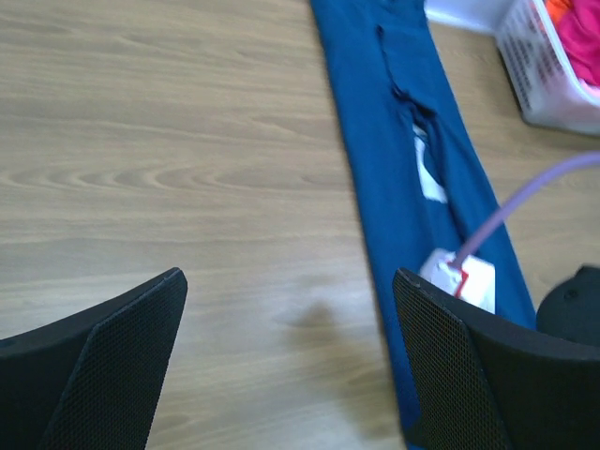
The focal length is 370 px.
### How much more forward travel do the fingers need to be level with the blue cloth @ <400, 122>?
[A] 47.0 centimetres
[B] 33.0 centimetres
B

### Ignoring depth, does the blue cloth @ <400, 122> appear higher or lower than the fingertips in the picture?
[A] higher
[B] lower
A

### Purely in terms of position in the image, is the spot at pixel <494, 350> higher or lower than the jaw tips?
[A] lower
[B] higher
A

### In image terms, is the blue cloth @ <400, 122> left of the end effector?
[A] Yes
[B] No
B

